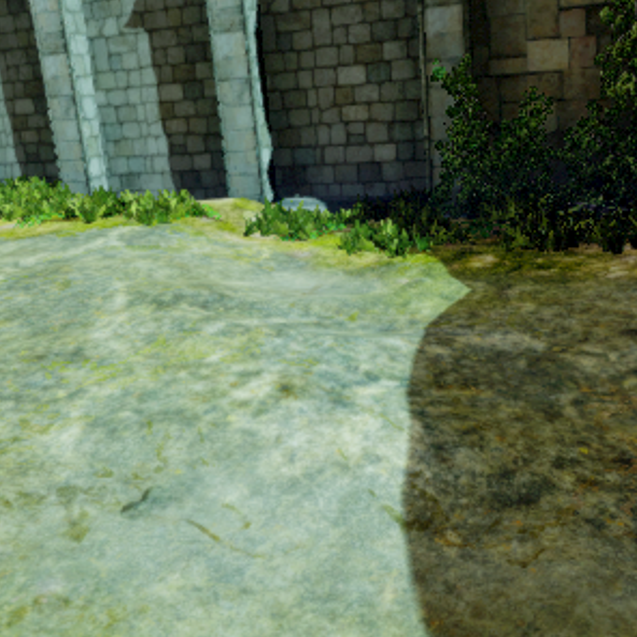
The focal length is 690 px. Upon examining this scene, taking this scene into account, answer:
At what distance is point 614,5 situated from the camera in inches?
356

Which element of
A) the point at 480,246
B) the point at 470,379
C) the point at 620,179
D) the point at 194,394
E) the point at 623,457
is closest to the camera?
the point at 623,457

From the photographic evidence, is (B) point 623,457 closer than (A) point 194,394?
Yes

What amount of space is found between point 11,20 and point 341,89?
7080mm

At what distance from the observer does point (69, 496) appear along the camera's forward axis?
149 inches

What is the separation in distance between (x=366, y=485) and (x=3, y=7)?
1361cm

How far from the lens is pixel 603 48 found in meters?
9.29

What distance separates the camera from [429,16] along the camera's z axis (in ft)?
31.9

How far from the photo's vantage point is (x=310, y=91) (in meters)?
11.3

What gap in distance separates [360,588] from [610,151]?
321 inches

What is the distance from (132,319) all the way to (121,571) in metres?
3.09

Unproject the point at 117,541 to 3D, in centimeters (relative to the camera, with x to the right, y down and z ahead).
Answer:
(-95, 106, 350)

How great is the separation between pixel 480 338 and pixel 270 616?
11.0ft

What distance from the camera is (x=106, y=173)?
44.5 ft

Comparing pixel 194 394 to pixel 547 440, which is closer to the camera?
pixel 547 440

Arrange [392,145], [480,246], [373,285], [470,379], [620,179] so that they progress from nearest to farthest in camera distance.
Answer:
1. [470,379]
2. [373,285]
3. [480,246]
4. [620,179]
5. [392,145]

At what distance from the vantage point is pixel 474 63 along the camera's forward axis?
10113mm

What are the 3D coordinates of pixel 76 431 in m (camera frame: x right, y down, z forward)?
(-1.41, 0.65, 4.27)

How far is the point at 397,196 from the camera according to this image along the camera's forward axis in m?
10.9

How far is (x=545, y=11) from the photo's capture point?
9.48 meters

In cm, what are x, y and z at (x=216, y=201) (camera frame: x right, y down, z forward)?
(-168, -202, 1171)

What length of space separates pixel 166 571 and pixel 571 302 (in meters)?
4.53

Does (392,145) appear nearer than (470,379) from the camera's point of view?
No
